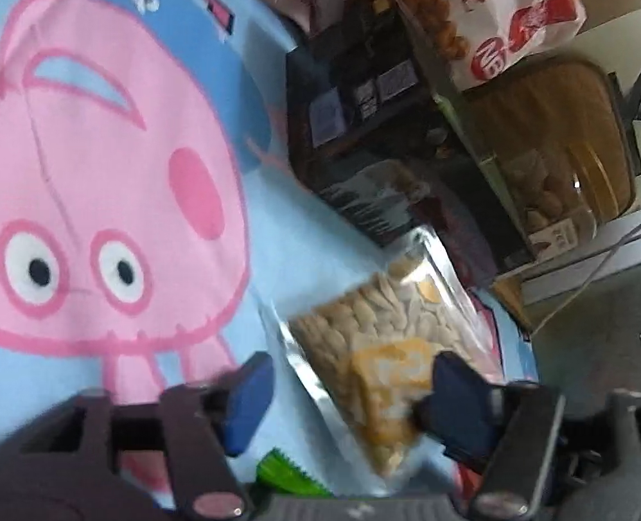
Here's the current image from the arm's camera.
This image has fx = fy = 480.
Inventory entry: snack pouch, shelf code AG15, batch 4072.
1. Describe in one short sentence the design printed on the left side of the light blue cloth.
It has a large pink cartoon character printed on it.
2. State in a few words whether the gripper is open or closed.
It is open
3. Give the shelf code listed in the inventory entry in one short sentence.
The shelf code is AG15.
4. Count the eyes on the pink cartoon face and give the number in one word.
Two
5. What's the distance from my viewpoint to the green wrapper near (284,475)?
15.0 cm
